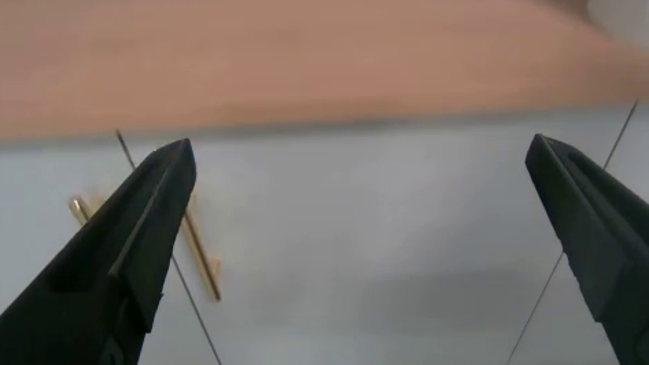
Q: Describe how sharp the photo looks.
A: Soft and somewhat blurry
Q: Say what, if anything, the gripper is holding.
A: The gripper isn't visibly holding anything; its two dark fingers are apart.
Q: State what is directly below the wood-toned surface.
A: The pale flat panels
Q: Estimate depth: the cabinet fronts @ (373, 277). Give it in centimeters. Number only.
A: 47
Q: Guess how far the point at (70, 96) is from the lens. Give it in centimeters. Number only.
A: 32
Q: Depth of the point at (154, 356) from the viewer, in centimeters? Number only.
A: 56
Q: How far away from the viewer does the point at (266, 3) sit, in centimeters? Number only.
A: 44
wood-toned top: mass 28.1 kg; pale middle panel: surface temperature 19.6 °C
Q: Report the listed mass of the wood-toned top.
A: The wood-toned top's listed mass is 28.1 kg.
